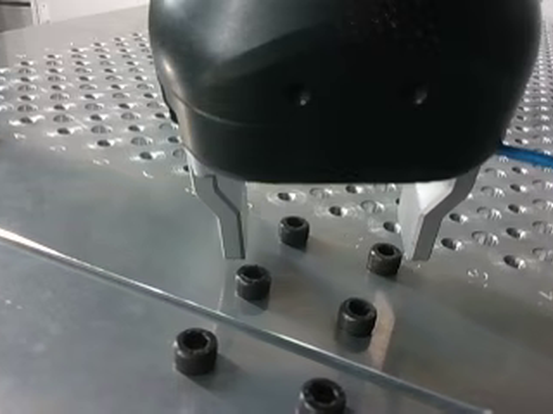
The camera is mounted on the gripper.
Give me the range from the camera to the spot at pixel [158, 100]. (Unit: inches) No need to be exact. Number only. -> 10
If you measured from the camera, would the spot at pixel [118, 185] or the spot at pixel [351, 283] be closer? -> spot at pixel [351, 283]
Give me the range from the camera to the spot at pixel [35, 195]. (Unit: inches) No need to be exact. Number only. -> 7
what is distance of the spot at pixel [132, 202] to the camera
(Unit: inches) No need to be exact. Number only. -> 7
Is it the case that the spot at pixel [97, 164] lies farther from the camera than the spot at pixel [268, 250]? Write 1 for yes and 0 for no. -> 1
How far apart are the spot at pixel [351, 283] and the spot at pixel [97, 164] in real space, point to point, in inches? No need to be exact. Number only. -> 4
